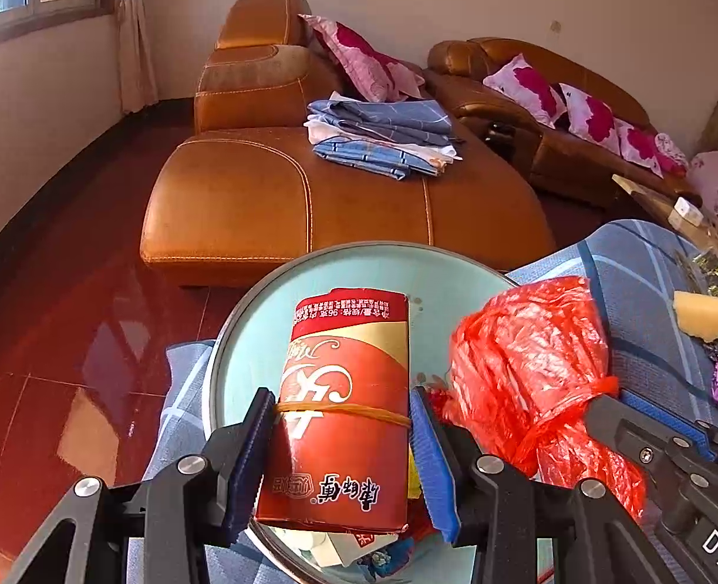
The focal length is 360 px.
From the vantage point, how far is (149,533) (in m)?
0.048

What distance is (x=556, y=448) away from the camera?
0.406 ft

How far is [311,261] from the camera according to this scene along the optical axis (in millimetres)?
218

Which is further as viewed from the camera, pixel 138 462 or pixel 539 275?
pixel 138 462

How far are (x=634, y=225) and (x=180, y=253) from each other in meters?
0.765

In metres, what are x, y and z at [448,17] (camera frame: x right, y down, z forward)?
(0.632, -1.857, 1.877)

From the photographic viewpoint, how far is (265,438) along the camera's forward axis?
0.325ft

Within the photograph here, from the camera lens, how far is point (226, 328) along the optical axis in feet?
0.547

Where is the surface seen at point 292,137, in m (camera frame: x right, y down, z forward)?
(-0.166, -0.394, 0.855)

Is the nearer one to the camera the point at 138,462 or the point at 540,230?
the point at 138,462

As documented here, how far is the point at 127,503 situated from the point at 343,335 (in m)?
0.087

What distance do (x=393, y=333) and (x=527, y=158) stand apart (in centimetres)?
189.8

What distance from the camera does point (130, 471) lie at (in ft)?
1.934

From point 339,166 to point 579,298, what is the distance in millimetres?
711

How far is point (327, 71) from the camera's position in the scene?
41.58 inches

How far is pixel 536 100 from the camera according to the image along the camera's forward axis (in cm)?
169.0

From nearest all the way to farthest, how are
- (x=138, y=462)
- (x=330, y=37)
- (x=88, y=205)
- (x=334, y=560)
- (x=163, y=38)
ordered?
(x=334, y=560)
(x=138, y=462)
(x=330, y=37)
(x=88, y=205)
(x=163, y=38)

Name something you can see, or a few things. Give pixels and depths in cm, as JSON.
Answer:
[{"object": "flattened red carton", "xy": [347, 343], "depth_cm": 12.3}, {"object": "round teal tray", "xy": [432, 274], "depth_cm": 25.2}, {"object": "orange leather sofa", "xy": [279, 204], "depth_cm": 71.2}, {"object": "bag", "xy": [526, 367], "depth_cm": 14.5}]
